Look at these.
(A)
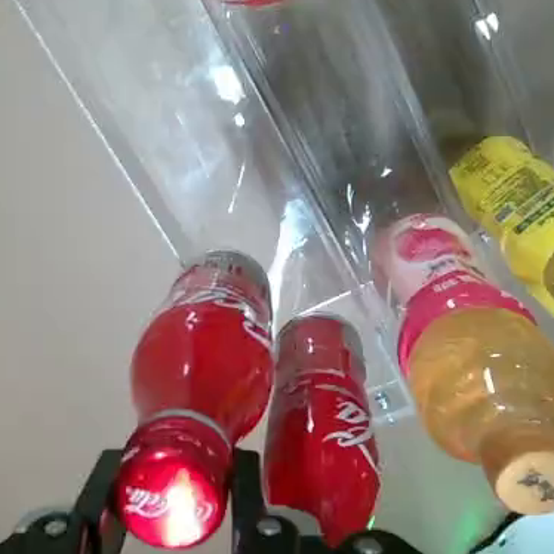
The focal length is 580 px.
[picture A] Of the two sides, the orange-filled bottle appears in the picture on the right.
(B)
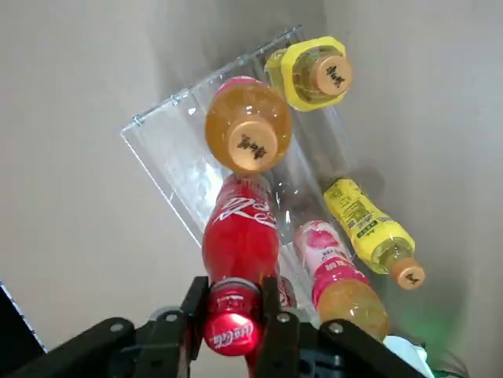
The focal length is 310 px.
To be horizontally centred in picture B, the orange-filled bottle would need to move left.
